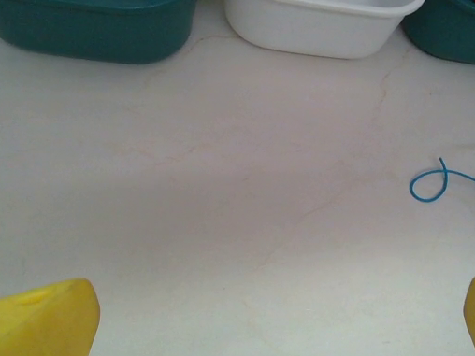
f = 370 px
Q: Is the white plastic tray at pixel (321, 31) to your left, gripper-wise?
A: no
Q: how far ahead of the gripper tips is the white plastic tray along its axis
No need to be exact. Don't use digits.
A: twenty-two centimetres
Q: Gripper-frame vertical error to the white plastic tray? No need to be exact. Don't use digits.
A: up four centimetres
